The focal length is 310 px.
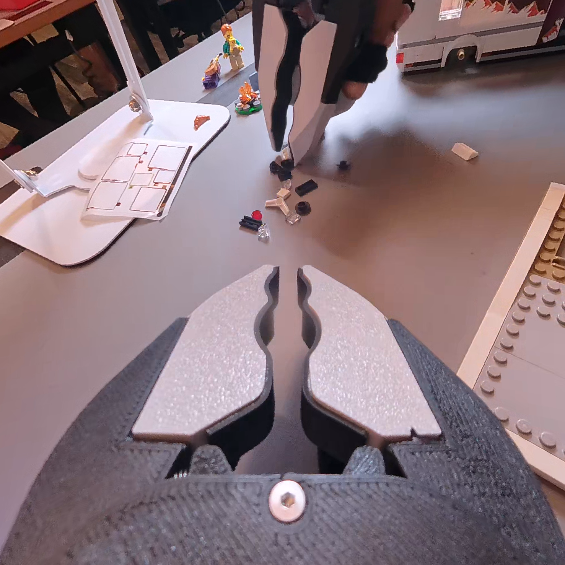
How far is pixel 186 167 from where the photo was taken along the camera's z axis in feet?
0.94

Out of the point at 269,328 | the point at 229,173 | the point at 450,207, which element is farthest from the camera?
the point at 229,173

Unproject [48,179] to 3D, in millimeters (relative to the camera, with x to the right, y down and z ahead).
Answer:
(-236, -103, 320)

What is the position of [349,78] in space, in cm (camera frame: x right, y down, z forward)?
(4.5, -13.6, 21.0)

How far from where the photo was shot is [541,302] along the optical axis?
15.0cm

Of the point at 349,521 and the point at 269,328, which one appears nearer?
the point at 349,521

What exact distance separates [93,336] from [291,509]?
0.20 m

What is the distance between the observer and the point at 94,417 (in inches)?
2.61

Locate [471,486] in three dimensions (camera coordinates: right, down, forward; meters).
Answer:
(0.034, 0.037, 0.054)

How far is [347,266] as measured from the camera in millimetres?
191

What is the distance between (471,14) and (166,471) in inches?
14.48

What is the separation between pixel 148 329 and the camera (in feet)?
0.65

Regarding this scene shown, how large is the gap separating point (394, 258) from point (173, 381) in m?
0.15

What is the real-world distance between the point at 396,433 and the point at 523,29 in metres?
0.35

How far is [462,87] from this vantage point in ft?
0.88

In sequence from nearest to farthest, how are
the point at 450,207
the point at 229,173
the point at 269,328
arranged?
the point at 269,328
the point at 450,207
the point at 229,173

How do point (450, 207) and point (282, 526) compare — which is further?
point (450, 207)

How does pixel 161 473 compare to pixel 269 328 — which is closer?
pixel 161 473

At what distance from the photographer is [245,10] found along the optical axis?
82.45 inches

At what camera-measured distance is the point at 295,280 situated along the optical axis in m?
0.19

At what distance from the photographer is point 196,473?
0.06 m

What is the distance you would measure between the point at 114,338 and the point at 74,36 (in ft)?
5.13
